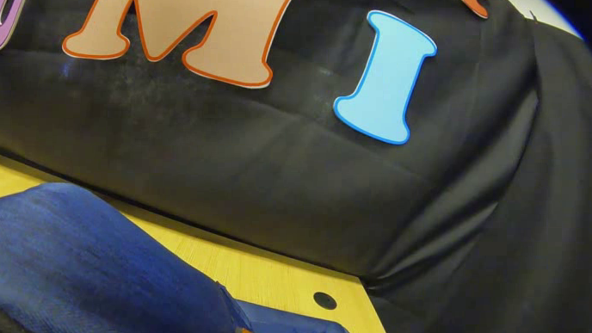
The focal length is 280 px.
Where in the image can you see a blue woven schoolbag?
(85, 285)

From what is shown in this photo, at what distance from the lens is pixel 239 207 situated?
1.679ft

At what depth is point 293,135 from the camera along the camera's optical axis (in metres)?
0.49

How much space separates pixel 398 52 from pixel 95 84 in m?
0.57

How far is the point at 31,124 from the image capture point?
1.223 ft

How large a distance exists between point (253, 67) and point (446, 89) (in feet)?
1.34

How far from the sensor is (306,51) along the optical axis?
1.471 feet

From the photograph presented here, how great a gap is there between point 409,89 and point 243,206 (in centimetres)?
42.5

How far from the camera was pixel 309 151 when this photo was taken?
50.4cm

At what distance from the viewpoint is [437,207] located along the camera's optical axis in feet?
1.98

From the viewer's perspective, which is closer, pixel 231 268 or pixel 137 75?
pixel 137 75

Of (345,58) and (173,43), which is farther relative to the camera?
(345,58)

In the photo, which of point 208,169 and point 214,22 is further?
point 208,169

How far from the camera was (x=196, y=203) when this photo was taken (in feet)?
1.62

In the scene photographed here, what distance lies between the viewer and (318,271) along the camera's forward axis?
59.7 cm

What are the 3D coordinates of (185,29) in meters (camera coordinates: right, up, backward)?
(-0.160, 0.266, -0.380)

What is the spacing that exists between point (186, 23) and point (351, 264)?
646 millimetres

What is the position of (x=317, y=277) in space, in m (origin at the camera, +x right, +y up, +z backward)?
(0.058, -0.273, -0.566)
